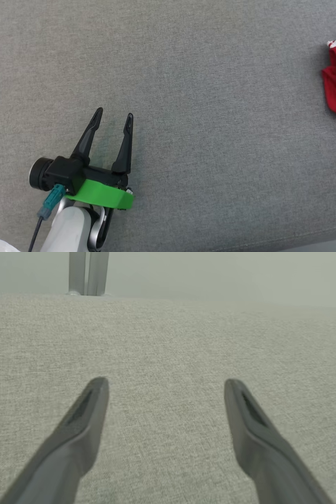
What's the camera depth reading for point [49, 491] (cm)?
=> 6.5 cm.
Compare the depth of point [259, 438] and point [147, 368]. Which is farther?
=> Point [147, 368].
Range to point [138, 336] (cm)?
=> 26.3 cm.
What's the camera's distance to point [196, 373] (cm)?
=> 23.4 cm.
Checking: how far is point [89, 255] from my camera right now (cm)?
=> 58.6 cm.
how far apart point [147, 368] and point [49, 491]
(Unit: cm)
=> 16.1 cm.
